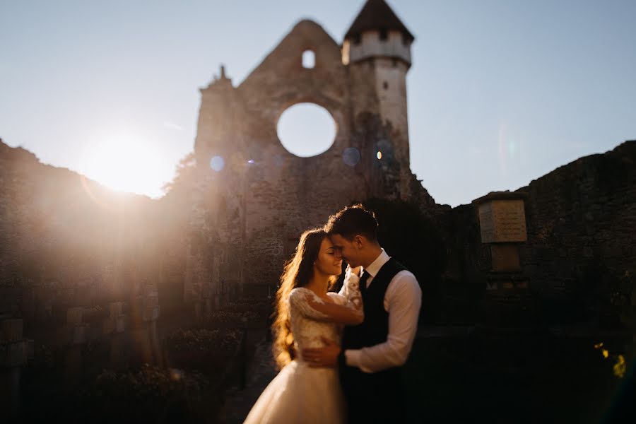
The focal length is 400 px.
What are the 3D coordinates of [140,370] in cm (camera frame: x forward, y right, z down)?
(487, -217, 194)

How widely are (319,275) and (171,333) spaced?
19.8ft

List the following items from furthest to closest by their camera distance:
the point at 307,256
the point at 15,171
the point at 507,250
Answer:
the point at 15,171 → the point at 507,250 → the point at 307,256

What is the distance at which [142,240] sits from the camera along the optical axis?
64.3 ft

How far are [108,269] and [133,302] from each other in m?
10.6

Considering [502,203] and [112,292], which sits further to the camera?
[112,292]

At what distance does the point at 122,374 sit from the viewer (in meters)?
4.73

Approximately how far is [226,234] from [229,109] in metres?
6.30

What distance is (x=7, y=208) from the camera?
549 inches

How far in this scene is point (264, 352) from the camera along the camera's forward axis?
24.2 feet

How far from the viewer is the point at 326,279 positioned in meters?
2.81

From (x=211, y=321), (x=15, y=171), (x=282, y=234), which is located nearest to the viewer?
(x=211, y=321)

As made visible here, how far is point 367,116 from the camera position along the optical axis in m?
21.7

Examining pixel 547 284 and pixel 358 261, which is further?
pixel 547 284

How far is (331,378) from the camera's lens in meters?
2.48

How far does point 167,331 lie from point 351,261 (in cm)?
698

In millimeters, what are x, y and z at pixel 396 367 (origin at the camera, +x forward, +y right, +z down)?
(2402, 474, 938)

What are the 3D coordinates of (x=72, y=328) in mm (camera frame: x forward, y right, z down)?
(5105, -3142, 1487)

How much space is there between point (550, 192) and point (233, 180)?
1337 cm

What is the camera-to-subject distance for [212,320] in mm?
9305

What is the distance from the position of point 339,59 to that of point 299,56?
225 cm

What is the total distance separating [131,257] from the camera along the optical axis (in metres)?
17.5

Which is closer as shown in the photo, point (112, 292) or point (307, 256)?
point (307, 256)
